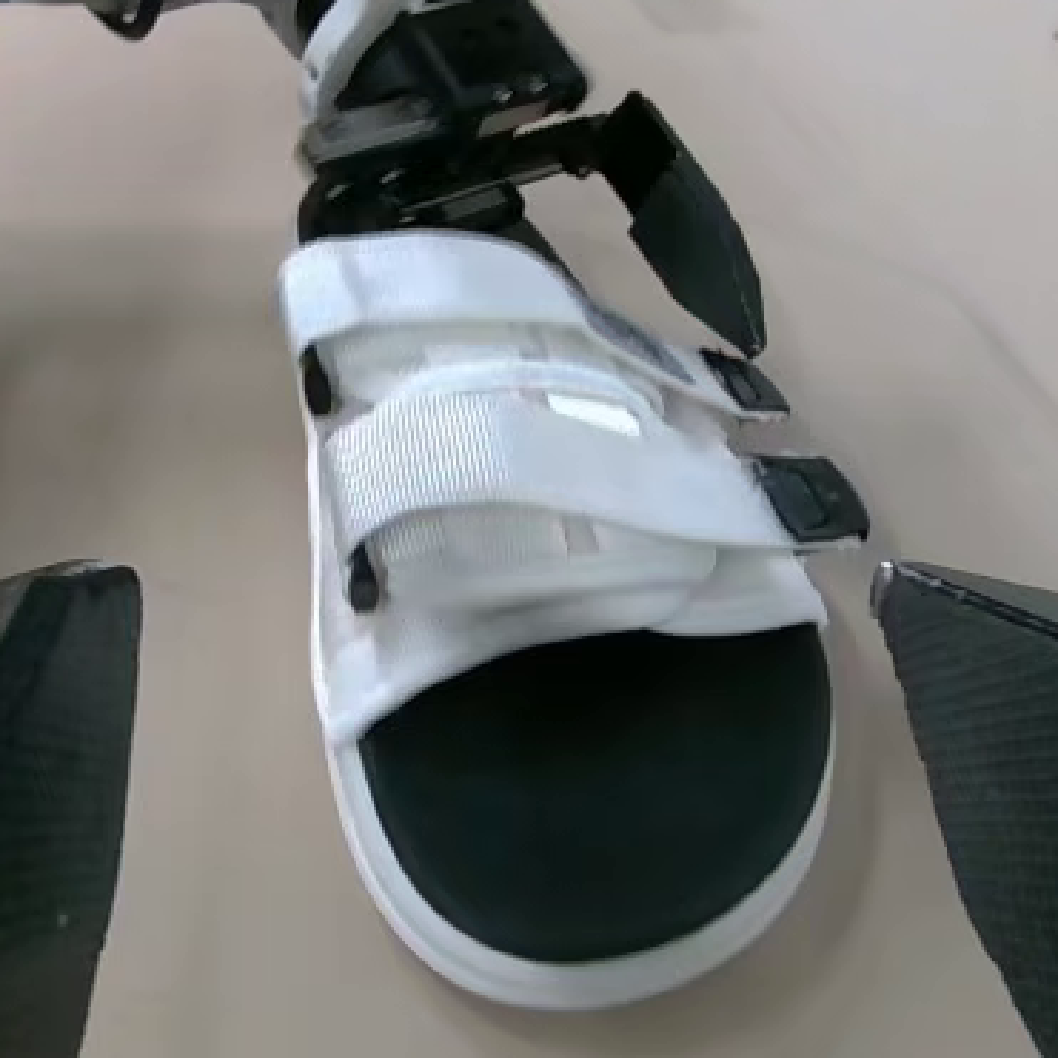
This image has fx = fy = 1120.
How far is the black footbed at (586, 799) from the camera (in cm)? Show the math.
Actual span ≈ 8.0 cm
Edges: (390, 839), (829, 752)
Apparent span = √((829 − 390)² + (839 − 752)²) = 448 px
Depth = focal length × actual span ÷ apparent span = 1120 × 8.0 ÷ 448 = 20.0 cm
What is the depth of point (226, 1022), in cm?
17.7
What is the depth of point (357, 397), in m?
0.21
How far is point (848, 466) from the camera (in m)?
0.30
